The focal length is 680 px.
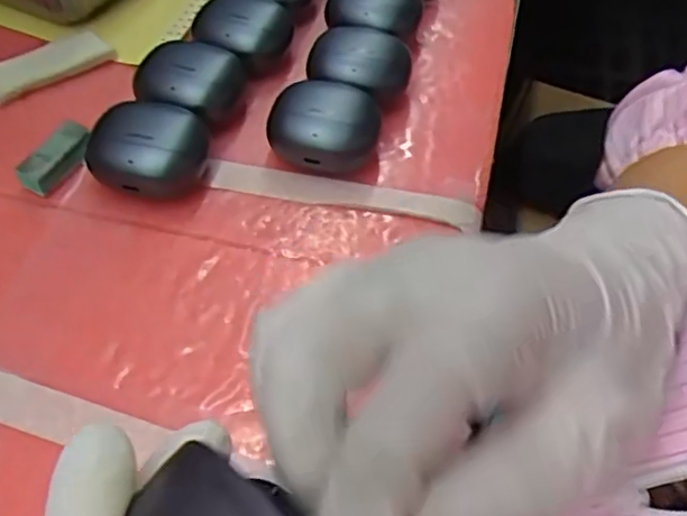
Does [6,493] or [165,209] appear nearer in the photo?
[6,493]

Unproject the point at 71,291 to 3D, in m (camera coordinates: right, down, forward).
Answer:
(-0.123, 0.015, 0.310)

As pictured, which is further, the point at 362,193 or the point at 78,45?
the point at 78,45

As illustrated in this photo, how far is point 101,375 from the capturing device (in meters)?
0.28

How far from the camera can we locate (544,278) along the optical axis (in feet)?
0.52

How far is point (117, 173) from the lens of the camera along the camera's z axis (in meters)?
0.32

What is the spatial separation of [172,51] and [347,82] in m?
0.09

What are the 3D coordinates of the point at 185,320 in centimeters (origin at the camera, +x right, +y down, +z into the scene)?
(-7.0, 2.8, 30.3)

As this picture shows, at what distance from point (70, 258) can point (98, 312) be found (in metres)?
0.04

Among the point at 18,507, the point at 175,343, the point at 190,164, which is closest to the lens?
the point at 18,507

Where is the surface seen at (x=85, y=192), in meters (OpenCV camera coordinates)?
(-0.126, -0.032, 0.336)

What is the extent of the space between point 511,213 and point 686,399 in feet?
1.41

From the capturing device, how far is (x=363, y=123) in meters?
0.34

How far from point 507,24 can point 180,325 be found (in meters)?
0.31

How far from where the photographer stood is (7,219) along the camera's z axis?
13.03 inches

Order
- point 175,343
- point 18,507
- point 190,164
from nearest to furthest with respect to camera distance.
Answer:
point 18,507
point 175,343
point 190,164

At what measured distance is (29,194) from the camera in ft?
1.10

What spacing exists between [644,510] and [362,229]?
0.19 m

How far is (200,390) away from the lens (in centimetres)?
28.1

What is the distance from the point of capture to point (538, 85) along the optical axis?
0.71m

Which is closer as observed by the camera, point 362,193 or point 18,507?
point 18,507

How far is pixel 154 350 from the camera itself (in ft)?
0.96

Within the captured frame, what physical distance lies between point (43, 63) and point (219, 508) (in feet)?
1.06
